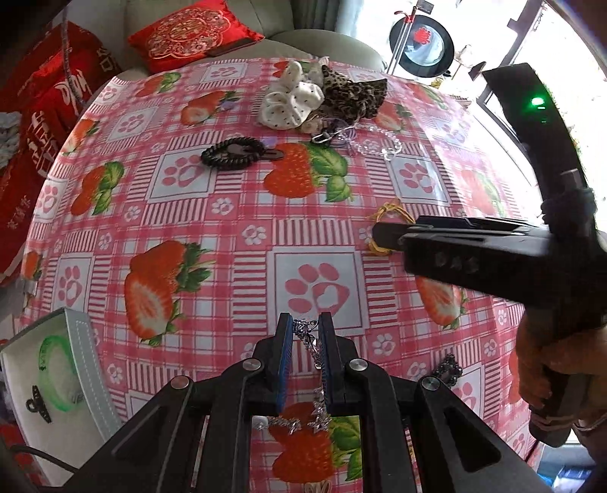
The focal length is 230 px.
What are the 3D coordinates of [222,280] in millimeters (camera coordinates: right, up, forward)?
(-64, -16, 170)

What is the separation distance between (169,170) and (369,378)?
24.9cm

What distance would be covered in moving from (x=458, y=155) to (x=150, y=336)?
1.398 ft

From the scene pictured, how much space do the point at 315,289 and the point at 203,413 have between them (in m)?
0.125

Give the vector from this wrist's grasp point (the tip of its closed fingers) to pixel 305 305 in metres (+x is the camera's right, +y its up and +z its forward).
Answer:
(-0.001, 0.001, 0.041)

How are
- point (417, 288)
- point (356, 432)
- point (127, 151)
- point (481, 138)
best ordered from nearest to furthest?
point (356, 432)
point (417, 288)
point (127, 151)
point (481, 138)

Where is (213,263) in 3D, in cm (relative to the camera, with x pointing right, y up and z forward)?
(-7.2, -0.3, 17.4)

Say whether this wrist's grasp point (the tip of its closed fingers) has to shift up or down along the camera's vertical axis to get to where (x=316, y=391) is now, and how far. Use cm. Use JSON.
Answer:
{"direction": "down", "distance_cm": 6.0}

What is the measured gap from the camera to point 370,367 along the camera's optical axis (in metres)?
0.076

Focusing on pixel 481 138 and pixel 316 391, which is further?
pixel 481 138

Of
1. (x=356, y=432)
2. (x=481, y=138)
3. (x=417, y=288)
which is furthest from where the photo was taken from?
(x=481, y=138)

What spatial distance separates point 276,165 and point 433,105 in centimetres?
34.3

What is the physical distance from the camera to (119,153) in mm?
206

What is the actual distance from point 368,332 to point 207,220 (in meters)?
0.160

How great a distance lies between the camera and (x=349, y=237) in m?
0.195

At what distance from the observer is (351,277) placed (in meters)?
0.183

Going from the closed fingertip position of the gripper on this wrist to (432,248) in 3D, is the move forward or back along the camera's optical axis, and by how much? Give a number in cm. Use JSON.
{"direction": "back", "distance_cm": 4.1}

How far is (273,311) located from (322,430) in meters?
0.099

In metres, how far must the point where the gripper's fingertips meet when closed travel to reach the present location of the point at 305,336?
0.031

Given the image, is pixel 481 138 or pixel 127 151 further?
pixel 481 138

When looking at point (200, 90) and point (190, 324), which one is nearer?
point (190, 324)

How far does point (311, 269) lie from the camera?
182 mm

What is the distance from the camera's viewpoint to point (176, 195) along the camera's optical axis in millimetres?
191

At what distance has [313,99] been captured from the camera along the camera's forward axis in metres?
0.216

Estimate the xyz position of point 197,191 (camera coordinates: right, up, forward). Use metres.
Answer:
(-0.101, 0.063, 0.194)

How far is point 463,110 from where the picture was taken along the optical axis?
0.341 meters

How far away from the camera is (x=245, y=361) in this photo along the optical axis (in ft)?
0.264
